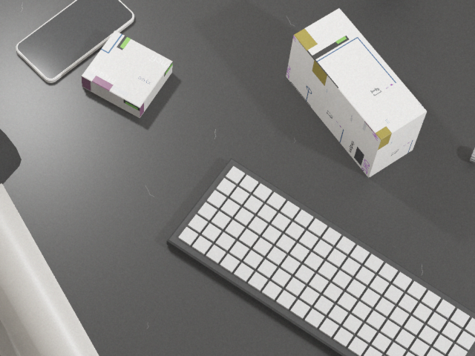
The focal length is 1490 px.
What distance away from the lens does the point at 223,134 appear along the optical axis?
5.808ft

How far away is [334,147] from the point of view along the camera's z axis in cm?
177.2

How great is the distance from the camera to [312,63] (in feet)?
5.65

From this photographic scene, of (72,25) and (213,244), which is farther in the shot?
(72,25)

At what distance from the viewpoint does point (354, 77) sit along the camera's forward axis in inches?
67.04

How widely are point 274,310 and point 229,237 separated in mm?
99

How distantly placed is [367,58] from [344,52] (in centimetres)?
2.7

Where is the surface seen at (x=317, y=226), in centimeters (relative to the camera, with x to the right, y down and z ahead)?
(9.1, 5.6, 170.6)

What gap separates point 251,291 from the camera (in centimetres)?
166.9

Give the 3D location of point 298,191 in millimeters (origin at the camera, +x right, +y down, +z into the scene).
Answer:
(71, 16, 1743)

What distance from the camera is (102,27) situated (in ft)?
5.96

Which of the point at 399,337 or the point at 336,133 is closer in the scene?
the point at 399,337

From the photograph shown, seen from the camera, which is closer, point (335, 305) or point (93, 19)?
point (335, 305)

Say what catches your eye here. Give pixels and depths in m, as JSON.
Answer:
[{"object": "phone", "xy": [73, 36], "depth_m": 1.807}]

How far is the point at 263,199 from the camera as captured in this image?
1717mm

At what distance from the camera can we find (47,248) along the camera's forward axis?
169.2cm

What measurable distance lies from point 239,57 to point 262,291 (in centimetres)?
31.2

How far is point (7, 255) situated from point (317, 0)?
0.81m
